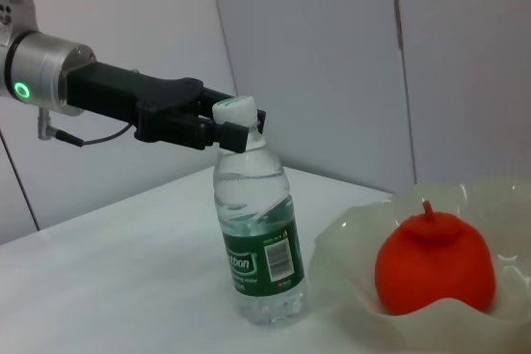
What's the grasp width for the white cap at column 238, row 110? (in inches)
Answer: Close to 0.7 inches.
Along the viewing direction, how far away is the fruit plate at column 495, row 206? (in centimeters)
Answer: It's about 50.0 centimeters away.
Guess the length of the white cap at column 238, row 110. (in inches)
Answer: Roughly 1.3 inches.
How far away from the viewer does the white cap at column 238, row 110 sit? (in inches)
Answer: Depth: 16.4 inches.
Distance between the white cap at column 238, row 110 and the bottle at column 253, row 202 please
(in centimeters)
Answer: My estimate is 6.9 centimeters.
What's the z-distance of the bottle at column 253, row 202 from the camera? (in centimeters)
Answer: About 44.0 centimeters.
